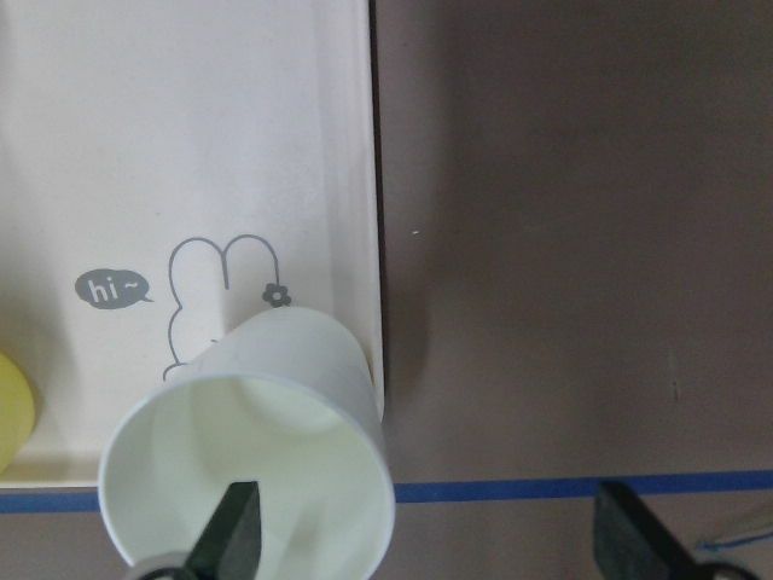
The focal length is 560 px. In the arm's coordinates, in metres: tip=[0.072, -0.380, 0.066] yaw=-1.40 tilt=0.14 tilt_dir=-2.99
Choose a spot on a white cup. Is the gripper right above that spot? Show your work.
White cup: pixel (272, 407)
Where the gripper would land: (421, 388)
Offset right in the picture ≈ -0.061 m
Offset up in the picture ≈ -0.007 m
Picture right, in the arm's axes = (cos(yaw), sin(yaw)) = (cos(-1.40), sin(-1.40)) = (0.170, -0.985)
Picture up, in the arm's axes = (-sin(yaw), cos(yaw)) = (0.985, 0.170)
Move = offset right · picture right + offset up · picture up = -0.061 · (0.170, -0.985) + (-0.007) · (0.985, 0.170) = (-0.017, 0.059) m
Target = tip + move = (0.072, -0.380) + (-0.017, 0.059) = (0.055, -0.321) m
Distance to move = √((-0.017)² + 0.059²) = 0.061 m
Lined up (within 0.02 m)? 0.061 ≥ 0.02, so no
